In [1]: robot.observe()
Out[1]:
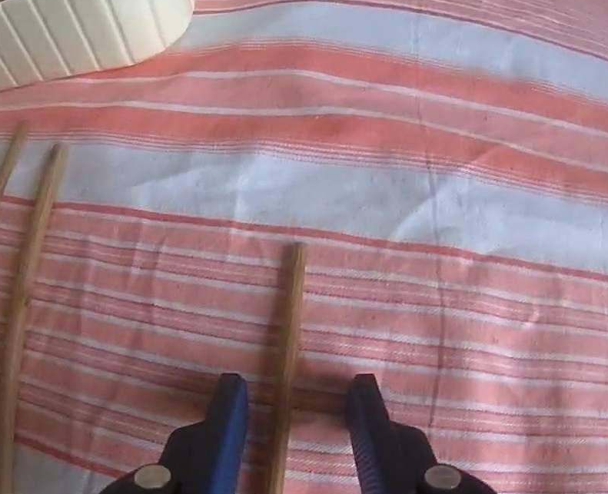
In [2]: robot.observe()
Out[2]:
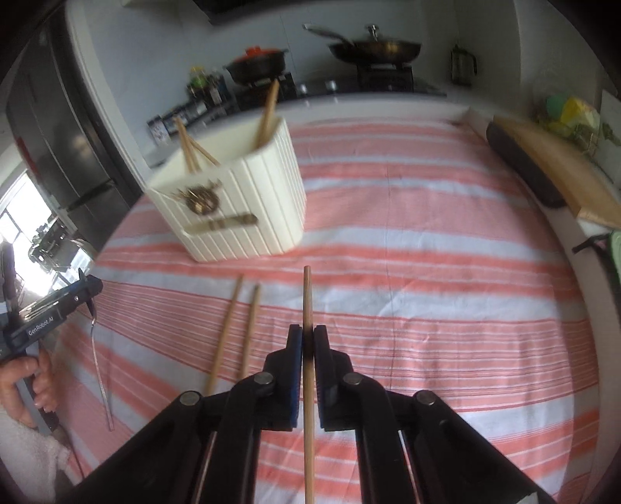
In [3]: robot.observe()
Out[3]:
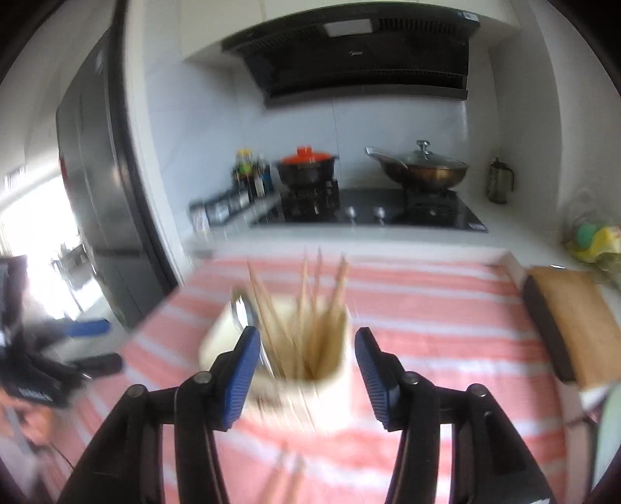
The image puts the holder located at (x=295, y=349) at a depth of 29.7cm.
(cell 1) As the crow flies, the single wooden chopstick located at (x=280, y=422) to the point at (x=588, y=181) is 13.0cm.
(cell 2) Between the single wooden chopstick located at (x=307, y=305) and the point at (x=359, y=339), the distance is 8.6cm.
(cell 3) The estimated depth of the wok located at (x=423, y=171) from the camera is 58.4cm.
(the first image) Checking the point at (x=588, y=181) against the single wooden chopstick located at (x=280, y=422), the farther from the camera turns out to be the point at (x=588, y=181).
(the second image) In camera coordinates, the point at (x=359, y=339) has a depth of 19.3cm.
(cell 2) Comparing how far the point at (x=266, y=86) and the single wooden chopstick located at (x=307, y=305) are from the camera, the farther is the point at (x=266, y=86).
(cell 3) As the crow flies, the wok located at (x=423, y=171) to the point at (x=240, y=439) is 74.3cm.
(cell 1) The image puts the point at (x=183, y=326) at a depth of 13.1cm.
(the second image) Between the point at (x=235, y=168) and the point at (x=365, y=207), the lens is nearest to the point at (x=235, y=168).
